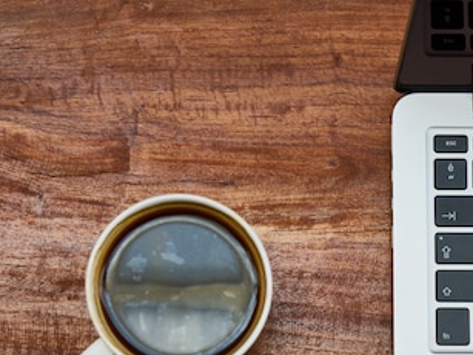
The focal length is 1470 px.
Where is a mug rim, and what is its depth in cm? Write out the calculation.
Pixel: (136, 221)
Edges: (100, 233), (259, 335)
Apparent span = sqrt((259 - 100)^2 + (335 - 233)^2) = 189 px
Actual span: about 8.7 cm
Depth = focal length * actual span / apparent span = 1470 * 8.7 / 189 = 67.7 cm
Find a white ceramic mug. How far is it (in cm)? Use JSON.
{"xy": [174, 290], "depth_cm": 69.1}
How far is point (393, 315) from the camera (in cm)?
71.3
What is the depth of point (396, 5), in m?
0.737
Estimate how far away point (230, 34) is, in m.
0.736
